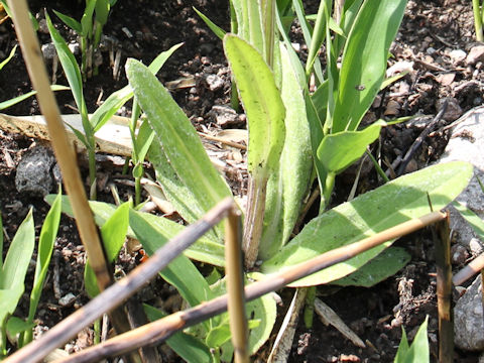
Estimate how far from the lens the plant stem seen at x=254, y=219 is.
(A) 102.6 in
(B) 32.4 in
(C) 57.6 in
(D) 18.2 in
(D)
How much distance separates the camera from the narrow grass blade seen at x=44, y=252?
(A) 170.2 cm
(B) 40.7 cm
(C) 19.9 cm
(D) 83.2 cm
(B)
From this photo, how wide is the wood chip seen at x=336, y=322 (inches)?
0.2 in
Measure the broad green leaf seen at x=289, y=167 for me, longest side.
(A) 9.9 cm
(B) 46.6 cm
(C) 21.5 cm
(A)
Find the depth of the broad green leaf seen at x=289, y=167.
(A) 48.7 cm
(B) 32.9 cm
(A)
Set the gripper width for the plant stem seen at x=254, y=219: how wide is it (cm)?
0.8 cm
